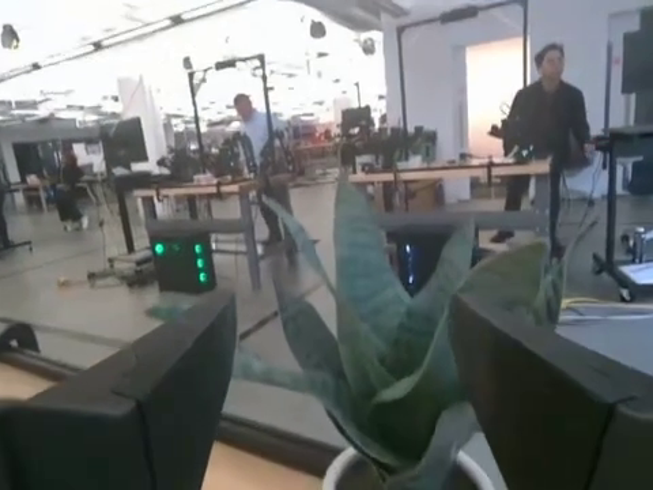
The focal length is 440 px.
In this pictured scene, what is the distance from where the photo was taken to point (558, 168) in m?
2.71

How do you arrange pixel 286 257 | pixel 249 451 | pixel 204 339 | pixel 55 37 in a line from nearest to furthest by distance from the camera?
pixel 204 339 → pixel 249 451 → pixel 286 257 → pixel 55 37

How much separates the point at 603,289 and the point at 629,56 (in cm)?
131.0

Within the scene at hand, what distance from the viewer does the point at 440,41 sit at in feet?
12.02

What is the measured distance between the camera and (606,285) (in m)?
2.78

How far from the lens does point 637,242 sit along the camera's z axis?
9.385 ft

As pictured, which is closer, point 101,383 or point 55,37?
point 101,383

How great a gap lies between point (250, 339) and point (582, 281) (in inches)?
82.69

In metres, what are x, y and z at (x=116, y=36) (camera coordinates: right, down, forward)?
(-2.219, -2.202, 4.547)

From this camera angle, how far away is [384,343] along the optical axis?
23.5 cm

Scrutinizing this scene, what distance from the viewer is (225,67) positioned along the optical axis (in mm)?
4326

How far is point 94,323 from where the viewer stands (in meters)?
2.93

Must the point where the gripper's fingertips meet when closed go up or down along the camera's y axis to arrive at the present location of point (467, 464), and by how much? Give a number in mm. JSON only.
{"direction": "down", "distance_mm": 106}

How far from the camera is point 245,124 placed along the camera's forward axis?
13.300ft

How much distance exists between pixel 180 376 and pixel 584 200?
3808 mm

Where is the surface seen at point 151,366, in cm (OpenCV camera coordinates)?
(-2.8, 1.9, 6.9)

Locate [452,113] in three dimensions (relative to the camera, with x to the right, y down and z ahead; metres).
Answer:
(1.019, -1.072, 3.677)

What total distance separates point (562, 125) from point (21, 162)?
17.279ft

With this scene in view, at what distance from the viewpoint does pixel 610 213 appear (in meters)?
2.85

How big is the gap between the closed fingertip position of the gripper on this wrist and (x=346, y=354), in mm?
133

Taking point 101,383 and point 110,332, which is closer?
point 101,383

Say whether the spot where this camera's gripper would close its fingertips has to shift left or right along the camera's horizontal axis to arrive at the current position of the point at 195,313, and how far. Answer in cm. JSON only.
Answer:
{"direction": "left", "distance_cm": 3.3}

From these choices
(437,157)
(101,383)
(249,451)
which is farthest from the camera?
(437,157)

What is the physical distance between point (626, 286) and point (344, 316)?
112.04 inches

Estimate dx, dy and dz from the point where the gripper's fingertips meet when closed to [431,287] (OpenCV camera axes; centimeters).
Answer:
(4.8, 0.3, 11.7)

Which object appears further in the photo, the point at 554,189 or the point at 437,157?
the point at 437,157

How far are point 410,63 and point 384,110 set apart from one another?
455mm
